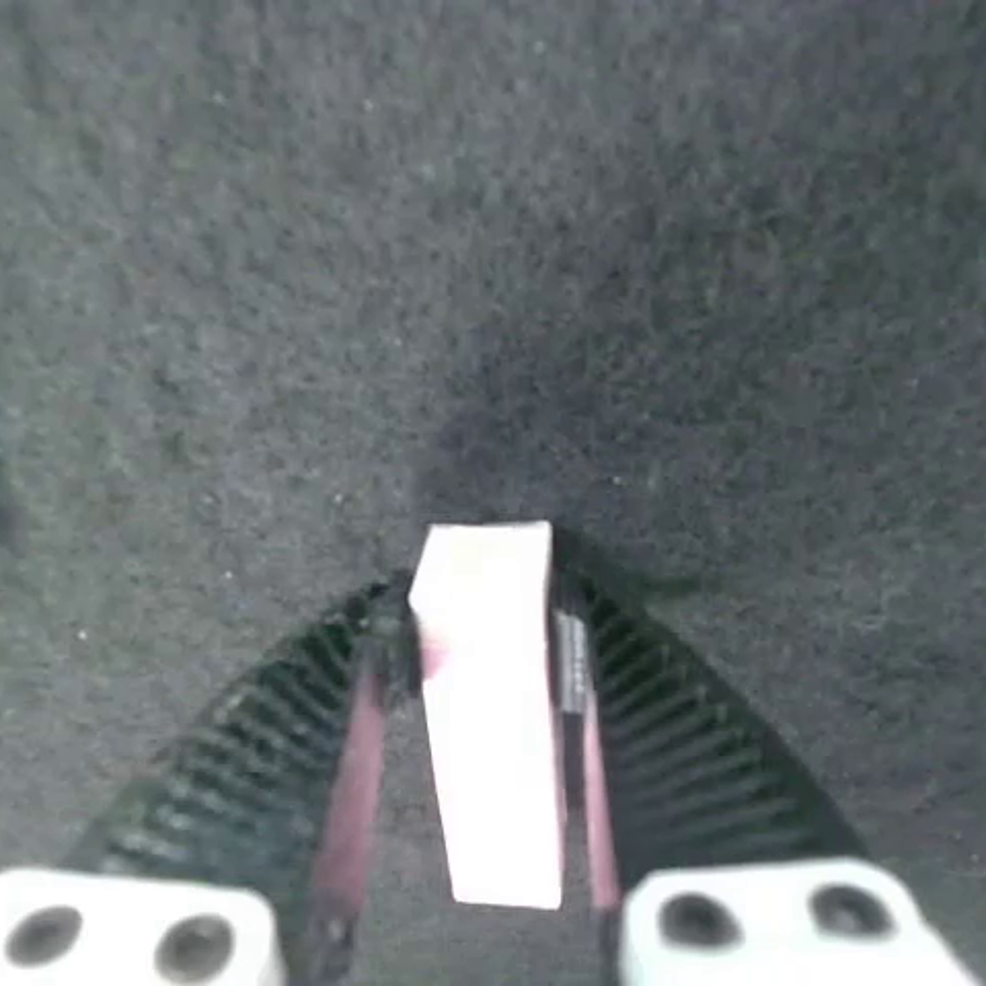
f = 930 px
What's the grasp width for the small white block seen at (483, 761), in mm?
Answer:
18 mm
